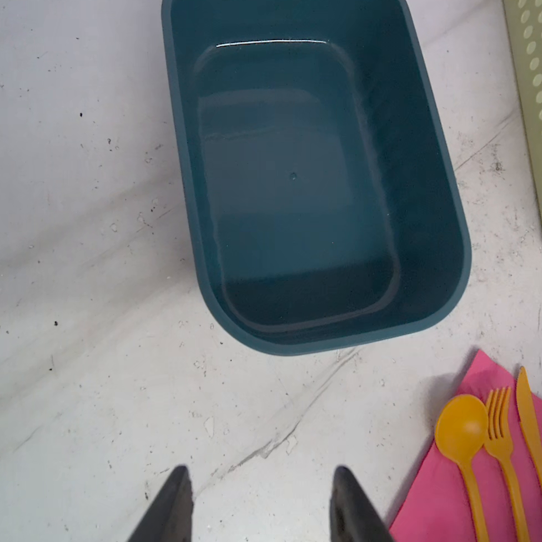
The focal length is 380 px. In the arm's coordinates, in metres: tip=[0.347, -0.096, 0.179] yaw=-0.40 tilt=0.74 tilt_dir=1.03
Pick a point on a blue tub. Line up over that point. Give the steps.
Blue tub: at (296, 179)
Spot straight below the gripper: (230, 425)
Error right in the picture ≈ 0.046 m
Error up in the picture ≈ 0.165 m
Picture right, in the arm's axes = (cos(yaw), sin(yaw)) = (cos(-0.40), sin(-0.40)) = (0.921, -0.389)
Picture up, in the arm's axes = (-sin(yaw), cos(yaw)) = (0.389, 0.921)
Move = error right · picture right + error up · picture up = 0.046 · (0.921, -0.389) + 0.165 · (0.389, 0.921) = (0.107, 0.134) m
Goal = tip + move = (0.347, -0.096) + (0.107, 0.134) = (0.454, 0.038) m
Length of the move = √(0.107² + 0.134²) = 0.171 m
Already lined up (within 0.02 m)? 0.171 ≥ 0.02, so no
